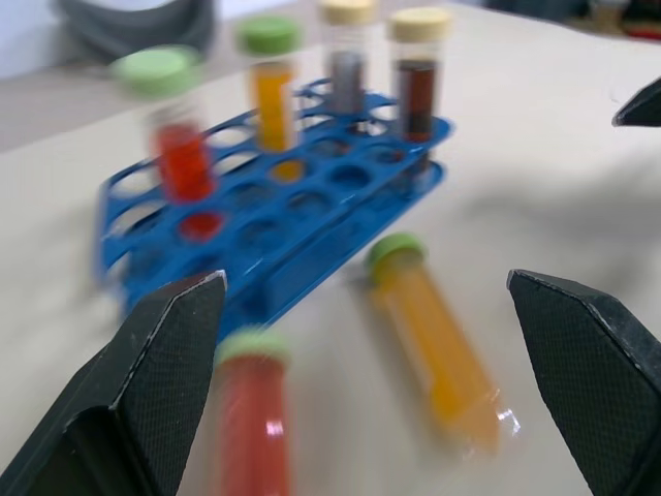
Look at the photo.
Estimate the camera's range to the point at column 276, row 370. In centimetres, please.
18.6 cm
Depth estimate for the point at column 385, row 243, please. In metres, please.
0.234 m
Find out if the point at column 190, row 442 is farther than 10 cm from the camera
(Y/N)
N
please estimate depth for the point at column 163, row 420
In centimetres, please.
6.7 cm
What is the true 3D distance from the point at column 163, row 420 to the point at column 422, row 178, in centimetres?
26.9 cm
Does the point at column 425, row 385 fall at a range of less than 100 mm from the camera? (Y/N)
N
